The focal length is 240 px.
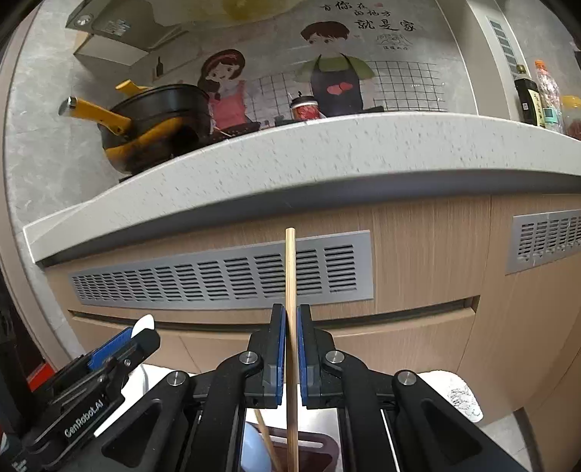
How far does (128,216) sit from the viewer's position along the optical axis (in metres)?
0.238

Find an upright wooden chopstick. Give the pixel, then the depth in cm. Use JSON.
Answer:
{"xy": [290, 281], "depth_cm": 13.2}

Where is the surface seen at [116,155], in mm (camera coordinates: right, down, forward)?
(-408, -196, 421)

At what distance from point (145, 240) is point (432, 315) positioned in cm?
39.1

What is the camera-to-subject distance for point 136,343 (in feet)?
0.432

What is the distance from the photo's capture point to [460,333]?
0.798 ft

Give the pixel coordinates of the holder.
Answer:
(322, 456)

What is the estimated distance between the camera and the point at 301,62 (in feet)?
2.121

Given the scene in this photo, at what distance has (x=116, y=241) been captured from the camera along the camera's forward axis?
0.933 feet

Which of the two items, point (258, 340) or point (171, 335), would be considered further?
point (171, 335)

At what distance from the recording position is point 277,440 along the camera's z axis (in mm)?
139

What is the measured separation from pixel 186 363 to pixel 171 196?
30.0cm

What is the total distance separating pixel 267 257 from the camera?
0.252 meters

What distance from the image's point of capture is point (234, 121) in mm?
748

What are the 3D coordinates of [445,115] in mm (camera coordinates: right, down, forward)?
(136, -110, 155)

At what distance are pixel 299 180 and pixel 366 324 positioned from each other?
0.648 ft

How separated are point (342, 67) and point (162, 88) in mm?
568

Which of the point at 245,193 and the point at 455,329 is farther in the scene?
the point at 455,329

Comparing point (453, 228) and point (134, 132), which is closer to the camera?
point (453, 228)

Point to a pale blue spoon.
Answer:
[253,456]
